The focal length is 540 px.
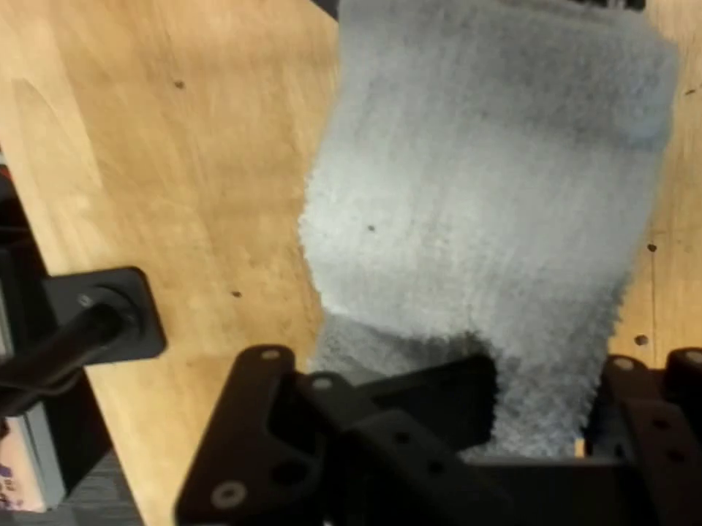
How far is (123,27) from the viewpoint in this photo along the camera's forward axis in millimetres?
375

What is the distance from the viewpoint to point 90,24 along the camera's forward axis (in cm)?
37.8

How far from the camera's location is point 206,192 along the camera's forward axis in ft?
1.319

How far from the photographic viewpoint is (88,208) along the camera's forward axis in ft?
1.386

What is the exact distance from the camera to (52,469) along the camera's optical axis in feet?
3.405

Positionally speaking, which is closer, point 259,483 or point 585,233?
point 259,483

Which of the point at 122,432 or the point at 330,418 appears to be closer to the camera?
the point at 330,418

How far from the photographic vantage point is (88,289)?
0.435 meters

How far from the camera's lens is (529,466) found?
0.291 ft

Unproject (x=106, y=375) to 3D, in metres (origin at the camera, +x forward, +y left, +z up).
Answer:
(0.470, 0.206, -0.095)

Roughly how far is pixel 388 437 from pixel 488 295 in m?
0.045

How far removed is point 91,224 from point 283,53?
0.200 metres

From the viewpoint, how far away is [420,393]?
117 mm

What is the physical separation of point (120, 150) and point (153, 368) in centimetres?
17.9

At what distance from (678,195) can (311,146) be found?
252 millimetres

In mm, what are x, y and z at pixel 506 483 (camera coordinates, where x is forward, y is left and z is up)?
(83, -24, -35)

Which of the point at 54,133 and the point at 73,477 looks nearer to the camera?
the point at 54,133

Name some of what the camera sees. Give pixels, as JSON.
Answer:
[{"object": "cloth", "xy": [474, 204]}]
